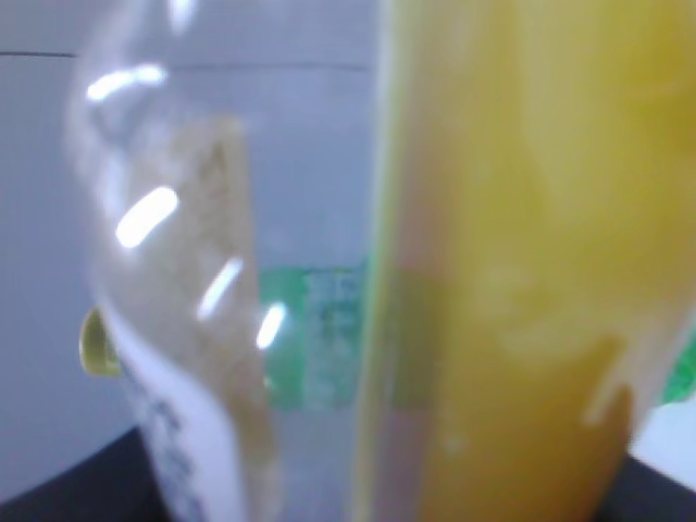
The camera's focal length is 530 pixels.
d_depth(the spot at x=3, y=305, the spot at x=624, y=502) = 21.0 centimetres
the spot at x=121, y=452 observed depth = 7.7 centimetres
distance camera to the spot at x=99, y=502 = 6.4 centimetres
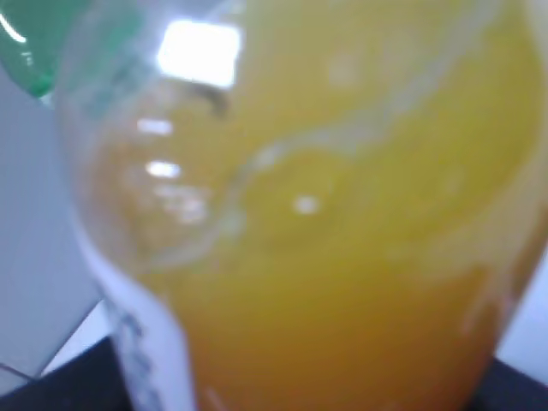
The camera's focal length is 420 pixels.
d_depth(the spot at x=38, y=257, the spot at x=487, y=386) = 24.9 centimetres
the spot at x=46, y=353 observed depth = 34.0 centimetres
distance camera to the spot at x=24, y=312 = 31.9 centimetres
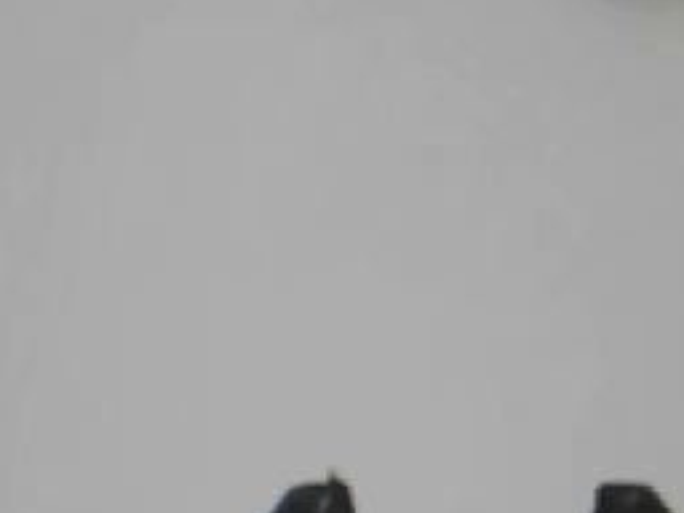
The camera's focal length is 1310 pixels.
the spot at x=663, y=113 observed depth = 47.6 centimetres
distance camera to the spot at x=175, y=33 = 51.0 centimetres
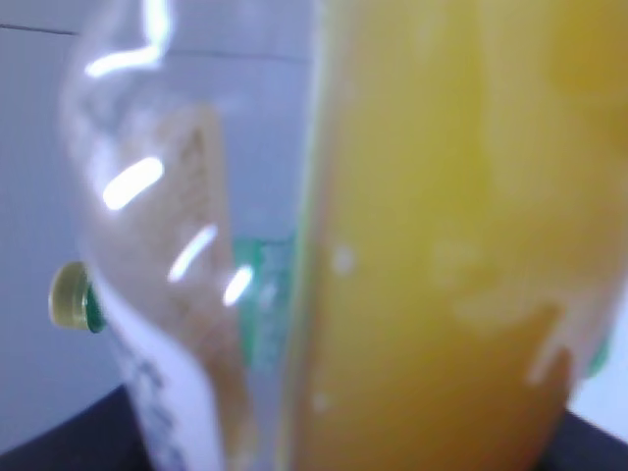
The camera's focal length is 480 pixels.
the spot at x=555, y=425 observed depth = 7.3 centimetres
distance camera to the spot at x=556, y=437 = 6.9 centimetres
